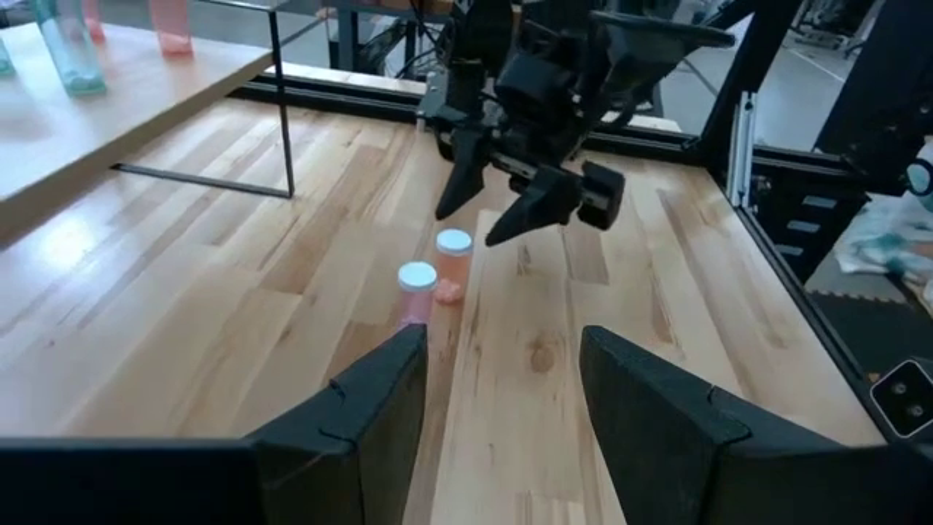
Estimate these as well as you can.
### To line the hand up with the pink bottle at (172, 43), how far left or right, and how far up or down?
Translate 24.9 centimetres to the left and 9.6 centimetres up.

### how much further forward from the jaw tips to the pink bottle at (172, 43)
It's 31.4 centimetres.

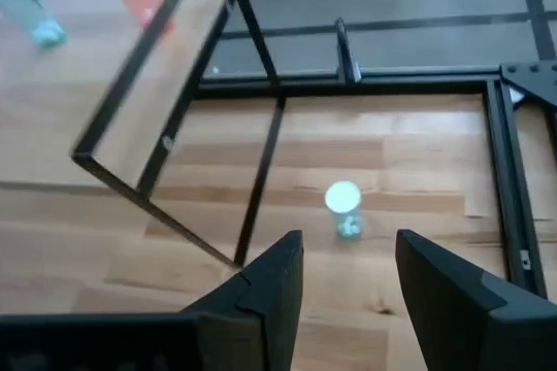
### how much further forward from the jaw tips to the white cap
It's 13.8 centimetres.

